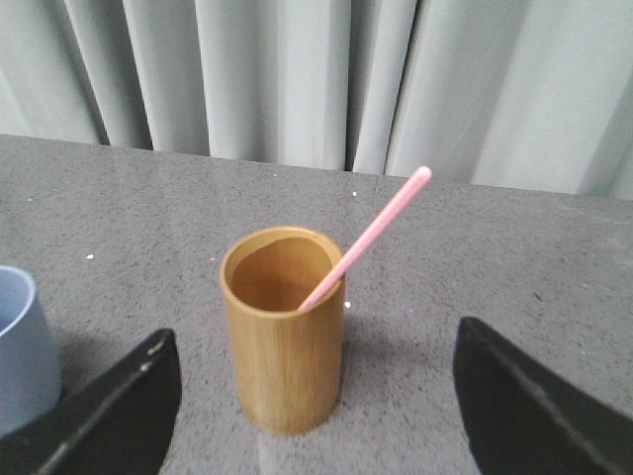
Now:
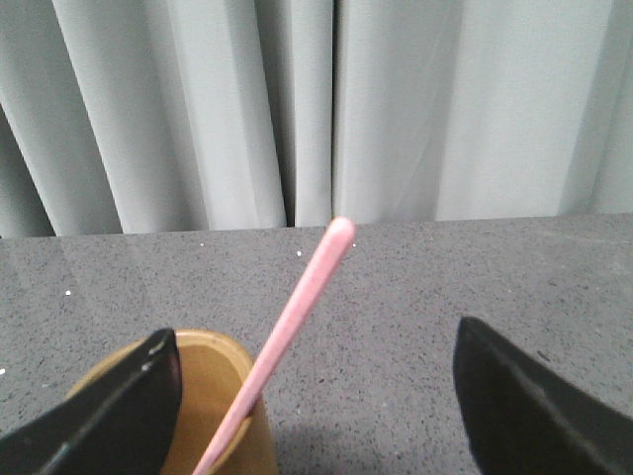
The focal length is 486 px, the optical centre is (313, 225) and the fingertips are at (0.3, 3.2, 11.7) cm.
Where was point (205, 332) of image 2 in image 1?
[308, 230]
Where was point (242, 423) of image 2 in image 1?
[337, 282]
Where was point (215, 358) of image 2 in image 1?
[312, 248]
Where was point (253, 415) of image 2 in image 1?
[342, 280]
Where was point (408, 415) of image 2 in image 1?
[428, 320]
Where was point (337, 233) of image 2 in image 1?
[422, 173]
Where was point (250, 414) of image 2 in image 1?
[342, 278]
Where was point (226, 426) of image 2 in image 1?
[327, 282]
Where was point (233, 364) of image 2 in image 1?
[327, 253]
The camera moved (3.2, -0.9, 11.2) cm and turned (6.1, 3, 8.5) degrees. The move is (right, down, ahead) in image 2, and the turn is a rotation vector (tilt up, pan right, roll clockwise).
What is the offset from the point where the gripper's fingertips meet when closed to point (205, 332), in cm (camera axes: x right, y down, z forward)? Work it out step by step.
In image 1: (308, 230)
Lens distortion: small
Without the rotation = (308, 230) rotated by (-6.1, -3, -8.5) degrees = (287, 284)
Shift in x = 287 - 205 = 82 px
Pixels from centre = 287 - 313 = -26 px
Depth = (focal length · move right - pixels from centre · move ahead) / shift = (486 · 3.2 - (-26) · 11.2) / 82 = (1555.2 - (-291.2)) / 82 = 1846.4 / 82 = 22.5 cm
Right of the camera = (x - centre x) · depth / focal length = (205 - 313) · 22.5 / 486 = -5.0 cm
Down from the camera = (y - centre y) · depth / focal length = (332 - 225) · 22.5 / 486 = 5.0 cm
From the fingertips = (right, down, depth) - fingertips = (-5.0, 5.0, 22.5) - (0.3, 3.2, 11.7) = (-5.3, 1.8, 10.8) cm
Is that point where the fingertips would close? no
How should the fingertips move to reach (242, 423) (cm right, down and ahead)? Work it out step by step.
In image 1: (337, 282)
Lens distortion: small
Without the rotation = (337, 282) rotated by (-6.1, -3, -8.5) degrees = (324, 333)
Shift in y = 333 - 423 = -90 px
Pixels from centre = 333 - 225 = 108 px
Depth = (focal length · move down - pixels from centre · move ahead) / shift = (486 · (-0.9) - 108 · 11.2) / (-90) = (-437.4 - 1209.6) / (-90) = -1647 / (-90) = 18.3 cm
Right of the camera = (x - centre x) · depth / focal length = (242 - 313) · 18.3 / 486 = -2.7 cm
Down from the camera = (y - centre y) · depth / focal length = (423 - 225) · 18.3 / 486 = 7.5 cm
From the fingertips = (right, down, depth) - fingertips = (-2.7, 7.5, 18.3) - (0.3, 3.2, 11.7) = (-3.0, 4.3, 6.6) cm
Is that point where the fingertips would close? no
